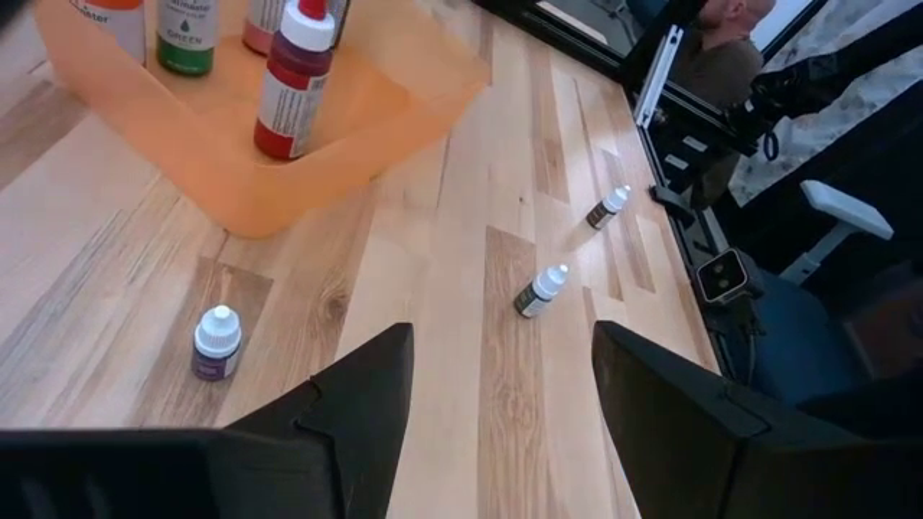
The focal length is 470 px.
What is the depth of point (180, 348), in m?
0.222
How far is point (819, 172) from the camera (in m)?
2.136
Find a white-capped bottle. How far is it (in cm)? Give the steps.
Pixel: (610, 203)
Endpoints: (590, 223), (629, 187)
Size in the image = sqrt((629 - 590)^2 + (223 - 187)^2) = 53 px
True size ≈ 4.9 cm
Distance = focal length * true size / size in the image = 470 * 4.9 / 53 = 43.5 cm
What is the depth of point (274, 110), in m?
0.290
